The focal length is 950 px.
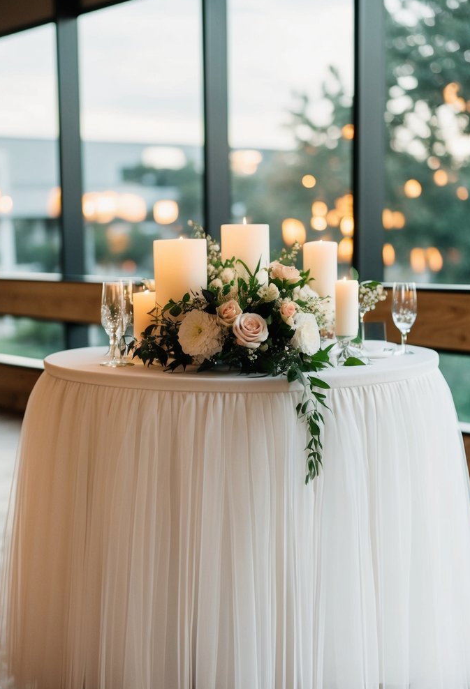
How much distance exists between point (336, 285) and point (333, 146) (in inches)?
509

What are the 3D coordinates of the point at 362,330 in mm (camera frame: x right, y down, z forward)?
(359, -38, 2676)

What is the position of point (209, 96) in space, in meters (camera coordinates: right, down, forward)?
(-0.15, -1.50, 5.76)

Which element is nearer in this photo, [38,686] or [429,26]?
[38,686]

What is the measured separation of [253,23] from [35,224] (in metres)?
4.65

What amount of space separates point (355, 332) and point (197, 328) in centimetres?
52

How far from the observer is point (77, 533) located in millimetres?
2236

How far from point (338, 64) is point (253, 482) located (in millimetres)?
12897

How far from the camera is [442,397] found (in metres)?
2.40

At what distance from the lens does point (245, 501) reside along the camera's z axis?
6.83ft

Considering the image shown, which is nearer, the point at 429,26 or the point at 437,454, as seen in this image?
the point at 437,454

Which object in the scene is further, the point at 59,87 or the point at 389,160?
the point at 389,160

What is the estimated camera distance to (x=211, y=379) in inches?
83.6

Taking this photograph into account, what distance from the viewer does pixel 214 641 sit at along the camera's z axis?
2.07 m

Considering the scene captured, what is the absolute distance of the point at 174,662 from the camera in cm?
214

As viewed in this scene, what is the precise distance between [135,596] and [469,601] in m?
0.88

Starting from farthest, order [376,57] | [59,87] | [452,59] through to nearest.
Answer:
[452,59] → [59,87] → [376,57]

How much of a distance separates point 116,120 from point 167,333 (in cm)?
1281

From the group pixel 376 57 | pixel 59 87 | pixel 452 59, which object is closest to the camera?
pixel 376 57

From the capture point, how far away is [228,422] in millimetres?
2096

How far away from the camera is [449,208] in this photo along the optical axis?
40.5 feet

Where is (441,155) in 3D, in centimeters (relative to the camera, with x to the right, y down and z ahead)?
(263, -241, 1214)

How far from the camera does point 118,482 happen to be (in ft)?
7.04
